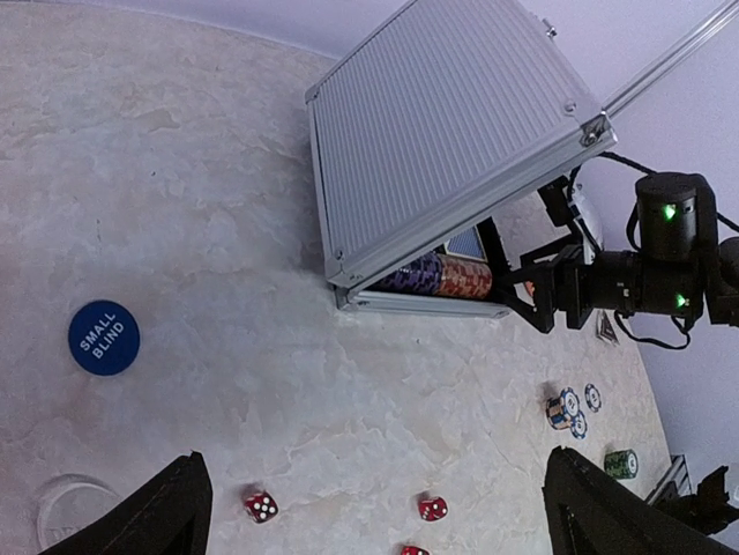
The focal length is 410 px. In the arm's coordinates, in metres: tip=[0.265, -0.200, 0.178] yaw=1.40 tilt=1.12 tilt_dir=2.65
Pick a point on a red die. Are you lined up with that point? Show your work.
Red die: at (262, 509)
Where the gripper would land if it went straight down: (221, 490)
Error right in the image ≈ 0.025 m
Error up in the image ≈ -0.009 m
Image right, in the arm's axes = (cos(yaw), sin(yaw)) = (cos(1.40), sin(1.40)) = (0.170, 0.985)
Image up, in the arm's axes = (-sin(yaw), cos(yaw)) = (-0.985, 0.170)
Move = error right × image right + error up × image up = 0.025 × (0.170, 0.985) + (-0.009) × (-0.985, 0.170) = (0.013, 0.023) m
Goal = tip + move = (0.265, -0.200) + (0.013, 0.023) = (0.278, -0.177) m
Distance to move = √(0.013² + 0.023²) = 0.026 m
Lined up (within 0.02 m)? 0.026 ≥ 0.02, so no
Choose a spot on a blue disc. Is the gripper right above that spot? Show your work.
Blue disc: at (104, 335)
Where the gripper would land if it went straight down: (221, 490)
Error right in the image ≈ -0.090 m
Error up in the image ≈ 0.081 m
Image right, in the arm's axes = (cos(yaw), sin(yaw)) = (cos(1.40), sin(1.40)) = (0.170, 0.985)
Image up, in the arm's axes = (-sin(yaw), cos(yaw)) = (-0.985, 0.170)
Move = error right × image right + error up × image up = -0.090 × (0.170, 0.985) + 0.081 × (-0.985, 0.170) = (-0.095, -0.075) m
Goal = tip + move = (0.265, -0.200) + (-0.095, -0.075) = (0.170, -0.275) m
Distance to move = √((-0.095)² + (-0.075)²) = 0.121 m
Lined up (within 0.02 m)? 0.121 ≥ 0.02, so no
